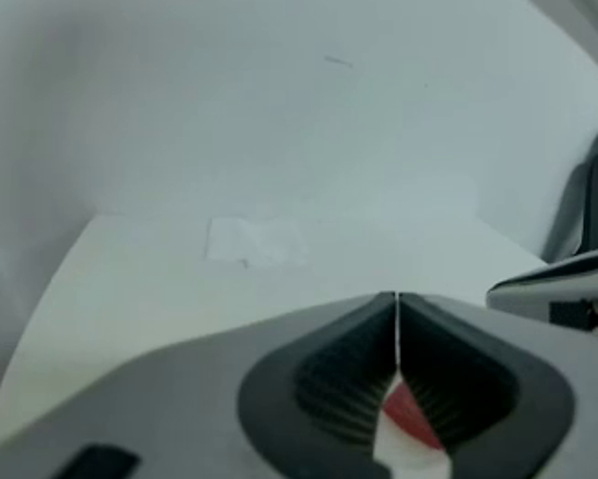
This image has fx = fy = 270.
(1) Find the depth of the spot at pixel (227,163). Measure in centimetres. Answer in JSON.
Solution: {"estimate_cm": 42.4}
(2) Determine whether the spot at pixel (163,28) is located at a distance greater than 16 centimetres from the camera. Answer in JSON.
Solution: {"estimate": true}
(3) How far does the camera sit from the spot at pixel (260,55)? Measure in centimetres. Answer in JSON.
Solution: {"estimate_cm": 34.4}
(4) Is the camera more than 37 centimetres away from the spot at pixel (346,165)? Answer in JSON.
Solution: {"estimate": true}
